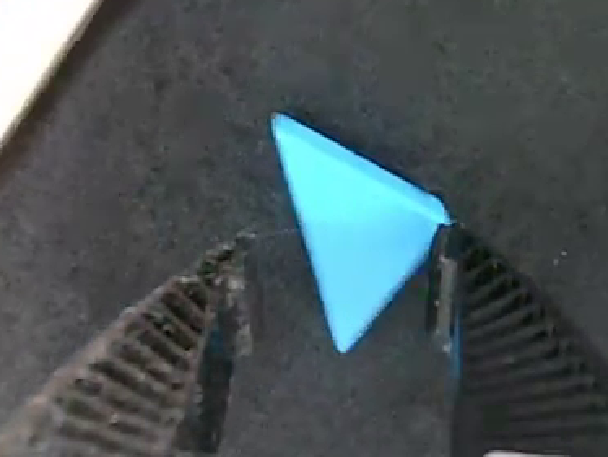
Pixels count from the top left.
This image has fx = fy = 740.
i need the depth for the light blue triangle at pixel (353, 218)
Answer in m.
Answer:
Close to 0.133 meters.
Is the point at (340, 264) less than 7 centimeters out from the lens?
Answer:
nope
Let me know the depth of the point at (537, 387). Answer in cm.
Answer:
About 9.6 centimeters from the camera.
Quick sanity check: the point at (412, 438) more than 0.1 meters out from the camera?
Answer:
yep
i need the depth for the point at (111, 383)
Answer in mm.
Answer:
That's 97 millimeters.
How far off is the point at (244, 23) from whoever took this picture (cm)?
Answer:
I'd estimate 12.4 centimeters.
